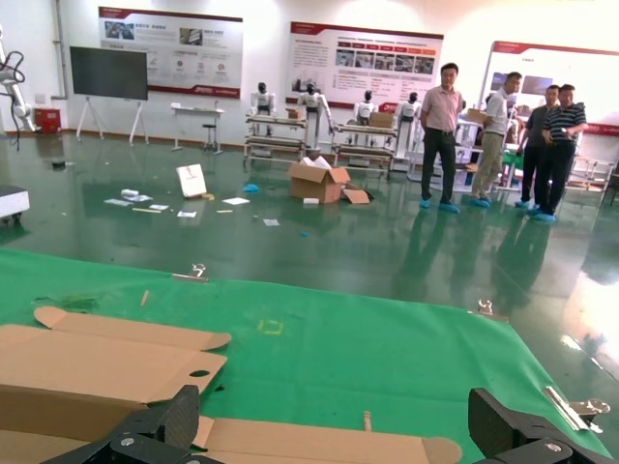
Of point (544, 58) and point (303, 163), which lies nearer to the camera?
Point (303, 163)
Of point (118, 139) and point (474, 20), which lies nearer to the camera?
Point (474, 20)
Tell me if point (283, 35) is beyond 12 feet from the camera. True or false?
True
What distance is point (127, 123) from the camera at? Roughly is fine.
Approximately 20 feet
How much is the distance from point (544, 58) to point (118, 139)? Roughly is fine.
Approximately 22 feet
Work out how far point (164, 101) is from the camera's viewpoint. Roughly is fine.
Approximately 20 feet
